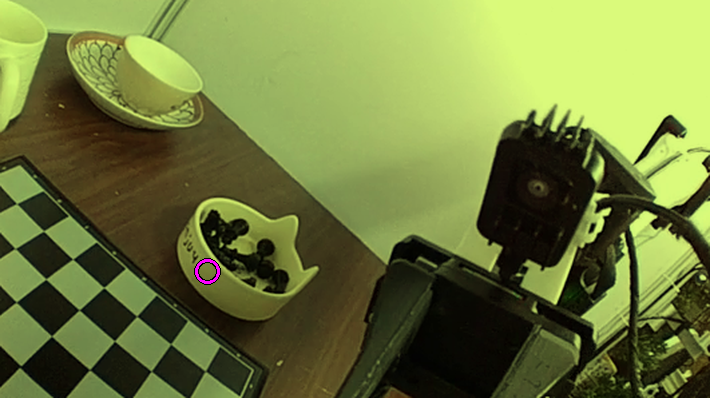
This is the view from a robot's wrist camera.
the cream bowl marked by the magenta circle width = 12.8 cm
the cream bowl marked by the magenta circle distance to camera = 37.3 cm
